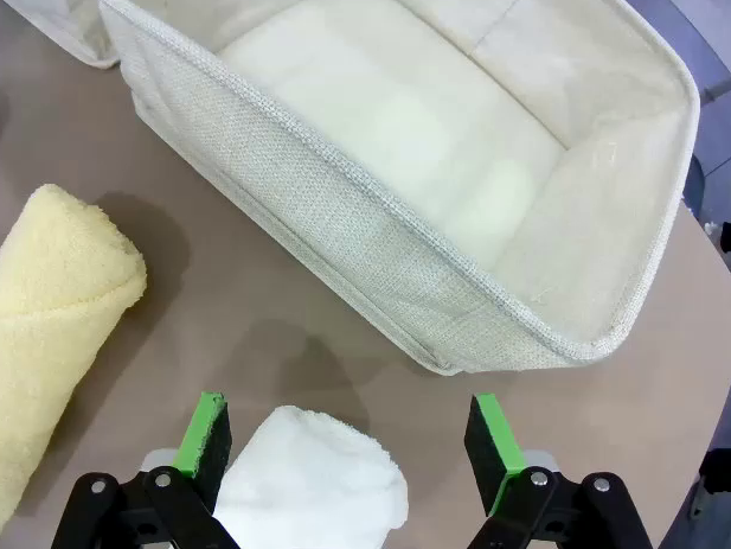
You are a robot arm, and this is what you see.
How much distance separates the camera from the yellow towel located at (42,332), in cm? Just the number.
14.9

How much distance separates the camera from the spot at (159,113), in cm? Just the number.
19.9

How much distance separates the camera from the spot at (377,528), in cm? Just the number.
15.8

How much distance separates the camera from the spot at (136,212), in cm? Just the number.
22.9

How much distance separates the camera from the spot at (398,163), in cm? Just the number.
26.7

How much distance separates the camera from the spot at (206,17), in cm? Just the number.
22.8

